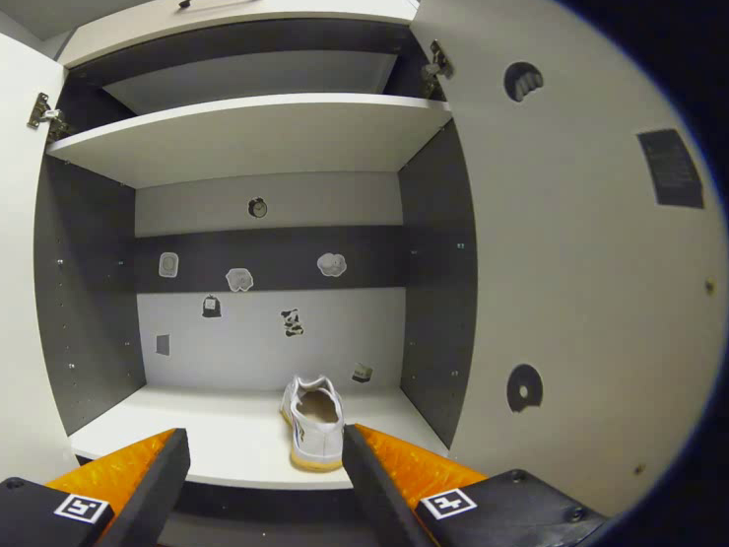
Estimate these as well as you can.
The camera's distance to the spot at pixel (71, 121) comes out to 0.249 m.
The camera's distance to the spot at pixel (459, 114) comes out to 0.305 m.
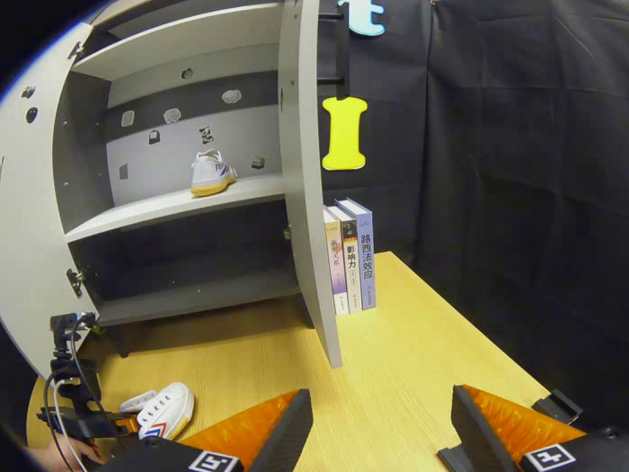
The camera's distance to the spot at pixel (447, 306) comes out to 0.591 m.
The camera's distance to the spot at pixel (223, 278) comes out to 0.577 m.
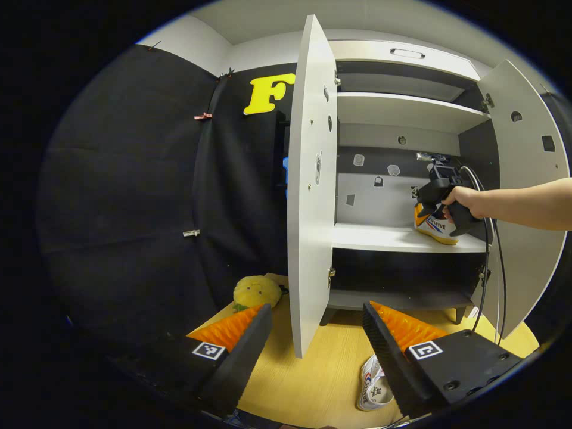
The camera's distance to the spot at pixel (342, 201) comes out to 0.691 m.
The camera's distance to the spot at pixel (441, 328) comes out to 0.342 m.
